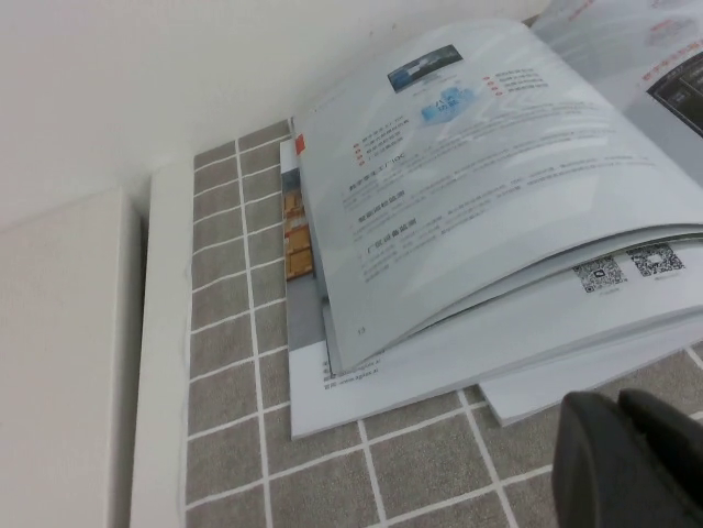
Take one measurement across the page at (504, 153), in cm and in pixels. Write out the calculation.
True size ≈ 18.7 cm
Opposite edges: (316, 230), (613, 109)
Apparent size = √((613 − 316)² + (230 − 109)²) = 321 px
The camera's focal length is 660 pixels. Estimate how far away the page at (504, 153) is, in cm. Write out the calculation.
Depth = focal length × true size / apparent size = 660 × 18.7 / 321 = 38.4 cm
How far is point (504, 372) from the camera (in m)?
0.289
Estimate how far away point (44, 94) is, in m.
0.491
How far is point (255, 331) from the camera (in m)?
0.367
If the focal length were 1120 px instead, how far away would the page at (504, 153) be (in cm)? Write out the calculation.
Depth = focal length × true size / apparent size = 1120 × 18.7 / 321 = 65.2 cm
